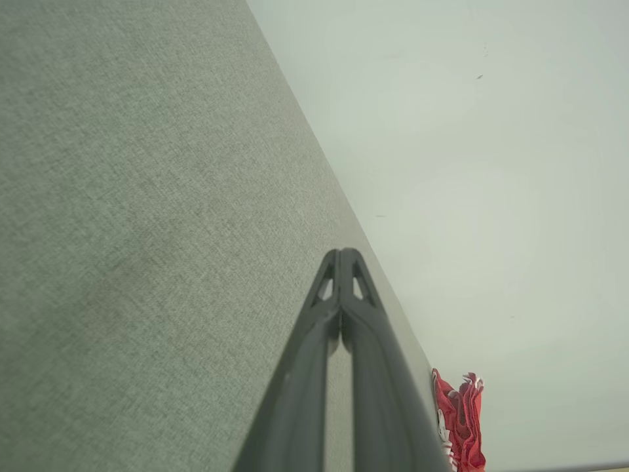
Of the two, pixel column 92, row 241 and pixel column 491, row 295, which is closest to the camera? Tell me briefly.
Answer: Pixel column 92, row 241 is in front.
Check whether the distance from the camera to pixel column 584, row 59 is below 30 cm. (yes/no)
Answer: No.
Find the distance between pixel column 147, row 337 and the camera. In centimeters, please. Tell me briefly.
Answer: It's about 15.3 cm away.
